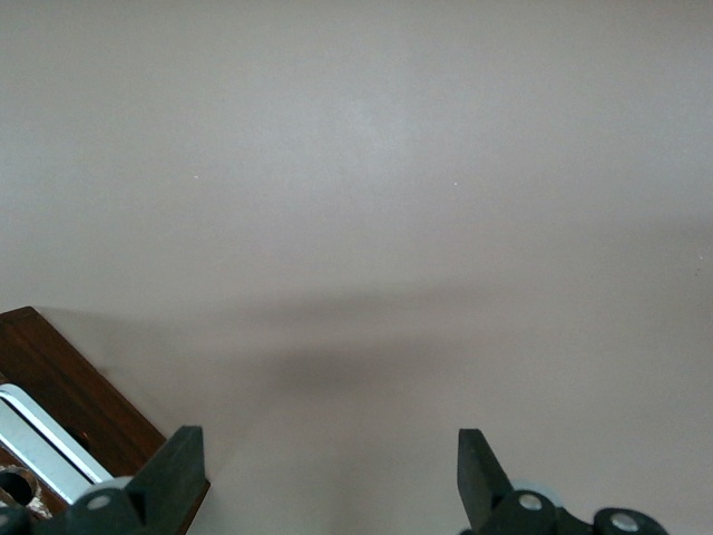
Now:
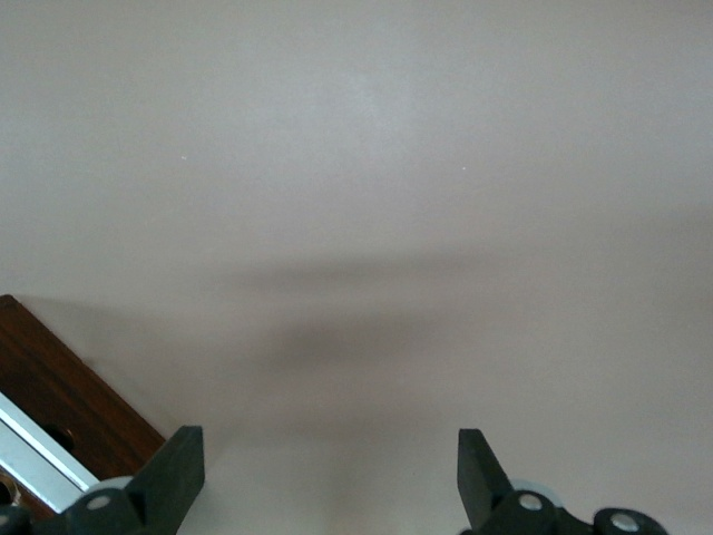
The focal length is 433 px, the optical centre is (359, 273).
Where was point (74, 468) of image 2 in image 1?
[93, 467]
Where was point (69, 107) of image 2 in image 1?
[92, 132]
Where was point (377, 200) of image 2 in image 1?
[375, 213]
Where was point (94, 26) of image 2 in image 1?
[117, 60]
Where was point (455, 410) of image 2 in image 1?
[453, 414]
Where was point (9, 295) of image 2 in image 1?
[30, 307]
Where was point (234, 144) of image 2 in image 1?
[243, 163]
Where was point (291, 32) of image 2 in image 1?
[295, 63]
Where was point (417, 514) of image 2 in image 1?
[419, 519]
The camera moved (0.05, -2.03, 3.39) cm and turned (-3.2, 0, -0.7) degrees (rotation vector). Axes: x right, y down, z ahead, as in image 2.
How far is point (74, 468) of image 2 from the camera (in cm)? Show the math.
Same point in image 1: (93, 467)
Lens distortion: small
With the camera's turn undone = (93, 467) rotated by (3.2, 0, 0.7) degrees = (97, 435)
Disparity in y = 435 - 468 = -33 px
Pixels from centre = 435 - 273 = 162 px
Depth = (focal length * move down - pixels from centre * move ahead) / disparity = (433 * (-2.03) - 162 * 3.39) / (-33) = (-878.99 - 549.18) / (-33) = -1428.17 / (-33) = 43.3 cm
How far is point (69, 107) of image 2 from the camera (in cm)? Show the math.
Same point in image 1: (92, 132)
Lens distortion: small
With the camera's turn undone = (92, 132) rotated by (3.2, 0, 0.7) degrees = (88, 101)
Disparity in x = 88 - 69 = 19 px
Pixels from centre = 88 - 359 = -271 px
Depth = (focal length * move right - pixels from centre * move ahead) / disparity = (433 * 0.05 - (-271) * 3.39) / 19 = (21.65 - (-918.69)) / 19 = 940.34 / 19 = 49.5 cm
